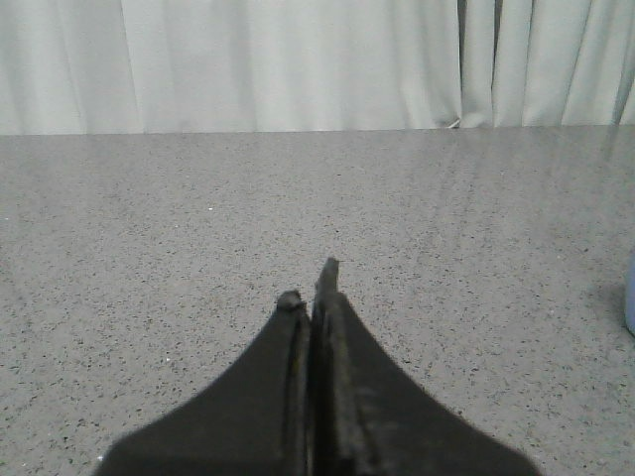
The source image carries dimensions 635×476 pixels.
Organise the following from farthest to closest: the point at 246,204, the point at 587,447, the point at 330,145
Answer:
1. the point at 330,145
2. the point at 246,204
3. the point at 587,447

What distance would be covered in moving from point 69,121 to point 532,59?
29.33 inches

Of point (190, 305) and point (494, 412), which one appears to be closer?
point (494, 412)

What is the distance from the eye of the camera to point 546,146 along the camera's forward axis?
74.6 centimetres

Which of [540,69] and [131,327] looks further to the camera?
[540,69]

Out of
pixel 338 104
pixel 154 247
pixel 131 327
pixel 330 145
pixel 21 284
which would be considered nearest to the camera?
pixel 131 327

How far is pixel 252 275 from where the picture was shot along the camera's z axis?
0.444 meters

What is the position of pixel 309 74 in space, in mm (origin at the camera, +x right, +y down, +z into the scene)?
(-15, -225, 775)

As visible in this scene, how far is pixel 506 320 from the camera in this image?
0.389 meters

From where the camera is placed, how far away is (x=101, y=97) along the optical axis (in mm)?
762

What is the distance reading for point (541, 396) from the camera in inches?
12.70

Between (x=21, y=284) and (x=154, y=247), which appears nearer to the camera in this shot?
(x=21, y=284)

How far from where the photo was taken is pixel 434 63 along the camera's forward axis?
0.775m

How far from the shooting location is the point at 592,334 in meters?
0.375

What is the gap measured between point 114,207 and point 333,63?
401mm

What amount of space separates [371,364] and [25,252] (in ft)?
1.604

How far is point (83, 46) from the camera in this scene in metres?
0.724

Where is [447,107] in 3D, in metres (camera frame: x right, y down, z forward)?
(0.215, -0.180, 0.811)

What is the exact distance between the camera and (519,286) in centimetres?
43.0

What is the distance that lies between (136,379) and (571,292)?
1.169 feet

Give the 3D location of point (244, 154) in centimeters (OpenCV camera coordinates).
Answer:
(-10.8, -9.0, 71.2)

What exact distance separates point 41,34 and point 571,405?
0.794 m

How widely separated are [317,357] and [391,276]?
34.5 cm
